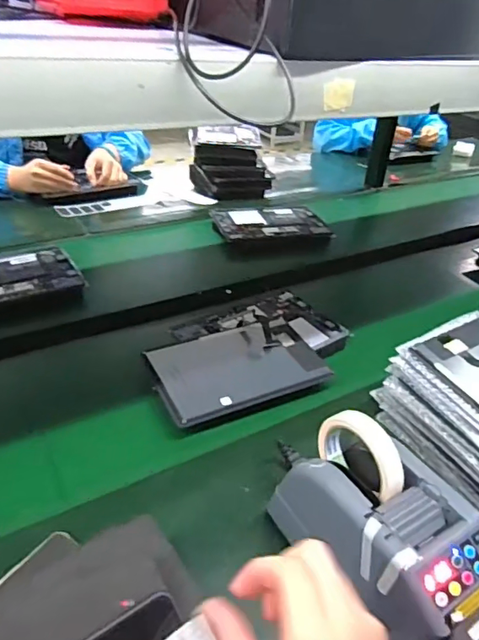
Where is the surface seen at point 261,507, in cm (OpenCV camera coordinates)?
(2.7, 21.9, 59.3)

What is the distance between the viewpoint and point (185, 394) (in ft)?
2.29

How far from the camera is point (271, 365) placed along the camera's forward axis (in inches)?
30.35

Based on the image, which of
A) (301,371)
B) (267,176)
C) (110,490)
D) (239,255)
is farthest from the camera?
(267,176)

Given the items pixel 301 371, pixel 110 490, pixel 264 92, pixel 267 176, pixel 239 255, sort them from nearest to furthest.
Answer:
pixel 264 92, pixel 110 490, pixel 301 371, pixel 239 255, pixel 267 176

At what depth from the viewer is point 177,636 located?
0.30m

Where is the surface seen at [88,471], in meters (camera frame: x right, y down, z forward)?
(-0.177, 0.178, 0.607)

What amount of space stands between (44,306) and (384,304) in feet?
2.57

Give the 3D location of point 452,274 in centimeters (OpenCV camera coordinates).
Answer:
(51.3, -10.8, 119.8)

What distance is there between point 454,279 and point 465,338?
0.55 metres

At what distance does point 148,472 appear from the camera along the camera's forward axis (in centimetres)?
62.5

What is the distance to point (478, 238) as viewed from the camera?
1269 mm

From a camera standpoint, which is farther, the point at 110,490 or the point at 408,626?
the point at 110,490

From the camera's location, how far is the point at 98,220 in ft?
4.16

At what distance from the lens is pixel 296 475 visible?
0.52 meters

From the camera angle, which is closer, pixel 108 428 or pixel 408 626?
pixel 408 626

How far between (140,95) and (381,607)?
459 millimetres

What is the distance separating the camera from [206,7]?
1.514ft

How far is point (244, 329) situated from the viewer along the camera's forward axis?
83.6 centimetres

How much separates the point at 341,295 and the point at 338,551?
0.84m

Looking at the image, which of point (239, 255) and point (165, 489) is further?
point (239, 255)

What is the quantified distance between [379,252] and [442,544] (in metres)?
0.89

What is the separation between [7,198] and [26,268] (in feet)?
1.34
